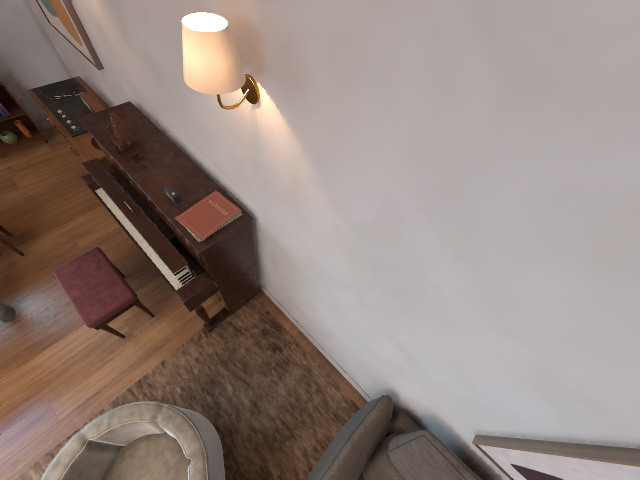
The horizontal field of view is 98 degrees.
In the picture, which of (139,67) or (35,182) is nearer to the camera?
(139,67)

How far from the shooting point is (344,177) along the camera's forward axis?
0.940 meters

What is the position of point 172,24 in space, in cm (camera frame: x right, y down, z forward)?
(-60.8, -88.8, 114.7)

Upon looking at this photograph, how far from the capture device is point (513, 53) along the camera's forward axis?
463mm

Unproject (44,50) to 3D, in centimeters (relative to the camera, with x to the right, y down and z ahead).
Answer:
(-305.9, -210.4, 309.1)

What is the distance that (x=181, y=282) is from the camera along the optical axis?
1960mm

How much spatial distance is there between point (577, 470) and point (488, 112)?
3.878 ft

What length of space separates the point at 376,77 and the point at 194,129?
133.1cm

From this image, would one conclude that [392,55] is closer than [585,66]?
No

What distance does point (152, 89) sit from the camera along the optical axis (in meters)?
1.737

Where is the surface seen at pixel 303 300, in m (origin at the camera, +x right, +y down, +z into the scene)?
(-0.121, 0.443, 2.040)

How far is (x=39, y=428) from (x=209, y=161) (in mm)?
2277

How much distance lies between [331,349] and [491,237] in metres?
1.847

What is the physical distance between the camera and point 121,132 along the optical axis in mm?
1806

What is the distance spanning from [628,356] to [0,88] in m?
5.152

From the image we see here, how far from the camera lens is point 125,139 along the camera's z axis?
1.844 m

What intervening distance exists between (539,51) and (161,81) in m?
1.776

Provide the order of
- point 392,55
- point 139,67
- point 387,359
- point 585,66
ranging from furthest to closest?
point 139,67 > point 387,359 > point 392,55 > point 585,66

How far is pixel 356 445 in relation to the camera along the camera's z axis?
1.589 metres

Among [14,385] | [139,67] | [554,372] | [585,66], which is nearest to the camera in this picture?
[585,66]

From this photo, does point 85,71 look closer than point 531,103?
No

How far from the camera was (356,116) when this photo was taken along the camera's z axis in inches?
29.94

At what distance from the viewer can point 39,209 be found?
114.86 inches
